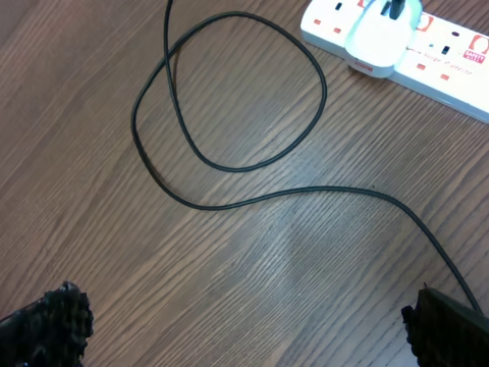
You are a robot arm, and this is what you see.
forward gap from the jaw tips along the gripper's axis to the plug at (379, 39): 24 cm.
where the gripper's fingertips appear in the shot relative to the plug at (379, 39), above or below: Below.
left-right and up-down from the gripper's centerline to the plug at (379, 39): 11 cm to the right, then 7 cm up.
